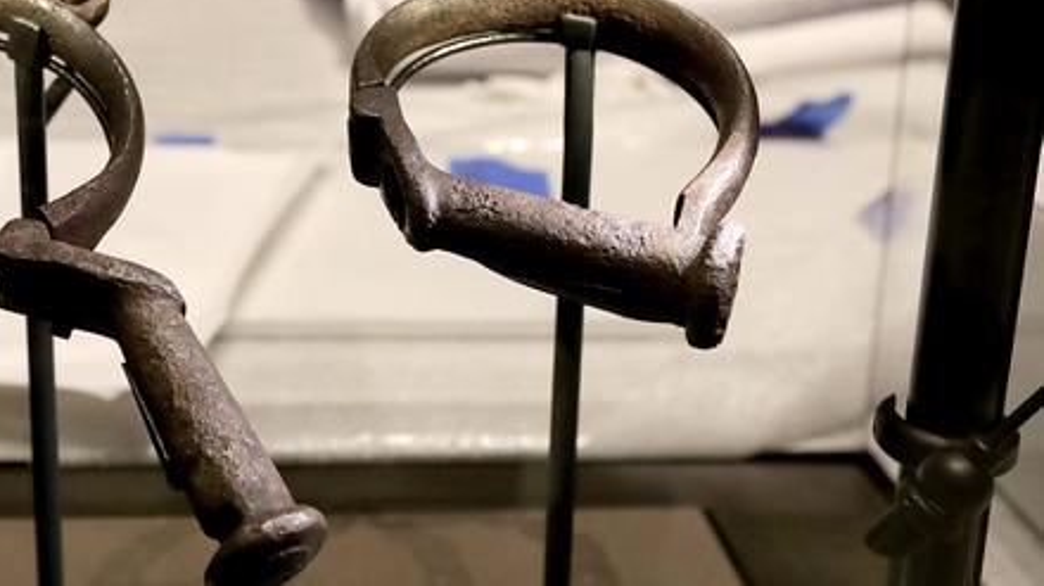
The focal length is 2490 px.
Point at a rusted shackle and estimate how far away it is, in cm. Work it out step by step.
Position in the image: (549, 224)
Endpoints: (364, 39), (739, 252)
Span in pixels = sqrt((739 - 364)^2 + (252 - 39)^2) = 431 px
Actual span: about 9.4 cm
Depth = focal length * actual span / span in pixels = 2490 * 9.4 / 431 = 54.3 cm
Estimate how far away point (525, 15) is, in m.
0.623
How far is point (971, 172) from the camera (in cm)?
64.3
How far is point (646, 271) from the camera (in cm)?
52.9
